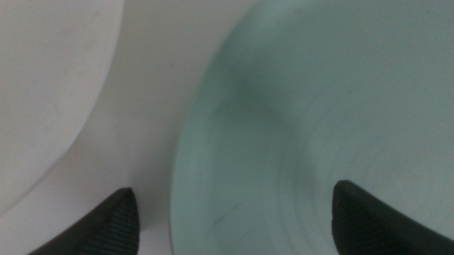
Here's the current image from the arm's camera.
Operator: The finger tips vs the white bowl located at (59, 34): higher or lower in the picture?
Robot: lower
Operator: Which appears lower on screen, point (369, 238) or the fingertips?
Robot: point (369, 238)
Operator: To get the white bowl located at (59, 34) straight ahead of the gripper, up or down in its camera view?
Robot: up
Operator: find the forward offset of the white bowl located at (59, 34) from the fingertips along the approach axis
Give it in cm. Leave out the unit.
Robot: 2.1
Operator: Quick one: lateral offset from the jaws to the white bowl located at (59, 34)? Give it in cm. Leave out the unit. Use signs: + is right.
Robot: -6.5
